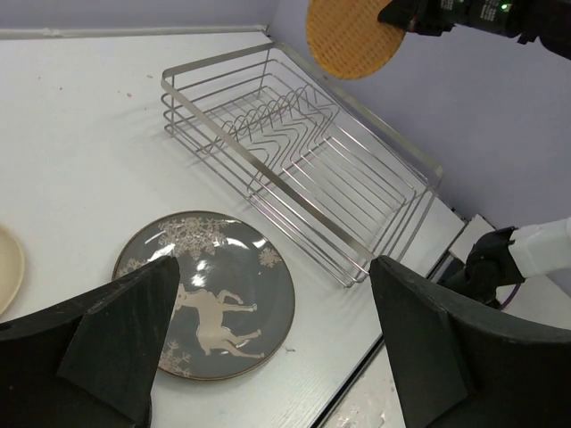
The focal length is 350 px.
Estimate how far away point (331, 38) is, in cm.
56.2
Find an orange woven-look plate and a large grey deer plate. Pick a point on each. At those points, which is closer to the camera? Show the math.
Orange woven-look plate: at (351, 45), depth ~ 54.8 cm
Large grey deer plate: at (235, 305), depth ~ 41.9 cm
Depths: 41.9 < 54.8
Answer: large grey deer plate
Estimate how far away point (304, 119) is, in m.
0.74
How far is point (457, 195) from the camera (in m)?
0.81
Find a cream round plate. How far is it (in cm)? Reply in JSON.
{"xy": [11, 250], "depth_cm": 35.2}
